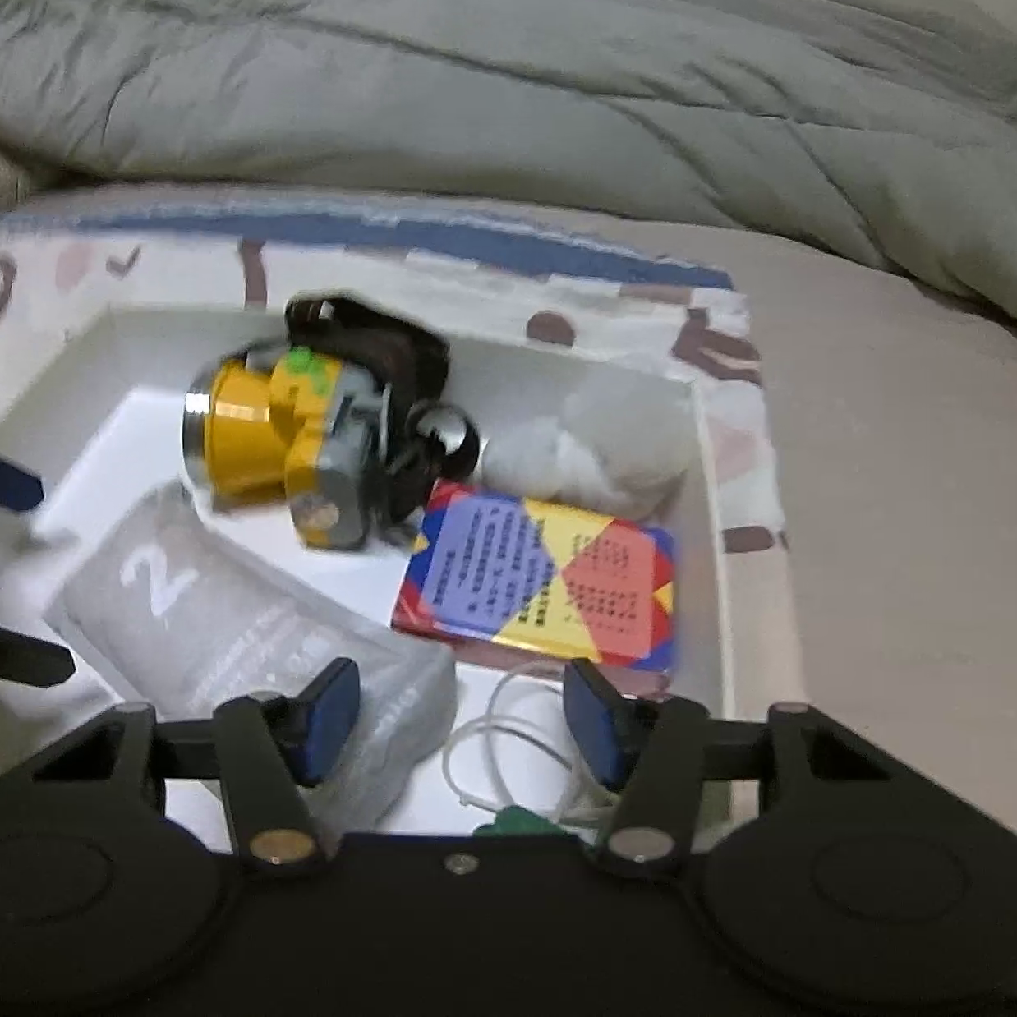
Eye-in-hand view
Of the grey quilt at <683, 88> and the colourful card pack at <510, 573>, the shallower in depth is the colourful card pack.
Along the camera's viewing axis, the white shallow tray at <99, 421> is 25.5cm out.
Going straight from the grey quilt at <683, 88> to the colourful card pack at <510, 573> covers 43.2cm.
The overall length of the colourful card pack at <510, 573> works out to 8.8cm.
